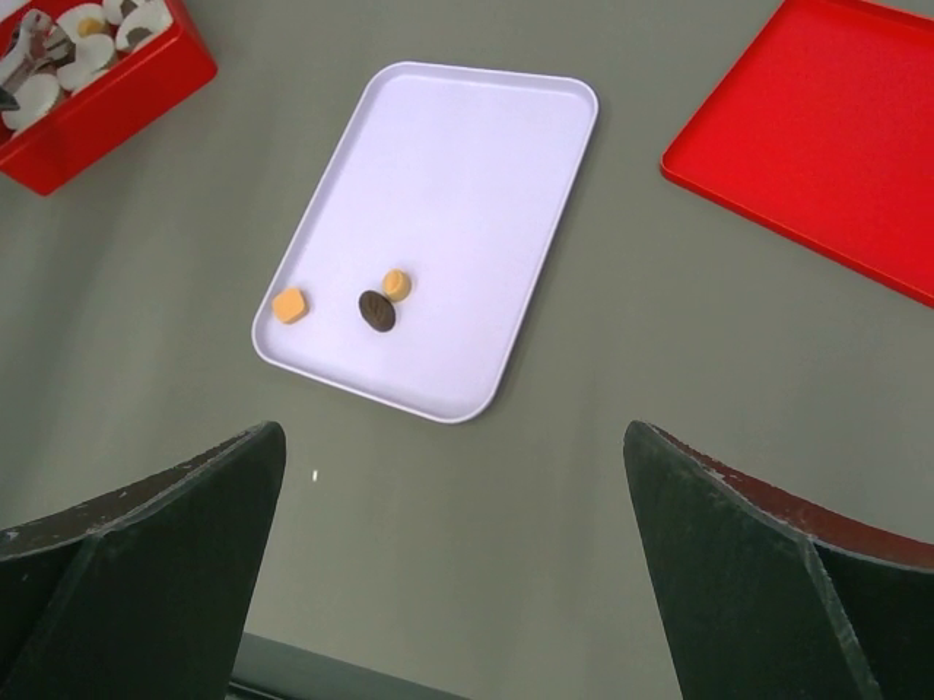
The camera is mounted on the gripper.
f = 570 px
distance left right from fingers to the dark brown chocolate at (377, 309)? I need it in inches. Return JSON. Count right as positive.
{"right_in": -2.6}
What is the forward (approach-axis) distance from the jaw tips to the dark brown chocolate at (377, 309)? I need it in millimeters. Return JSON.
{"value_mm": 236}
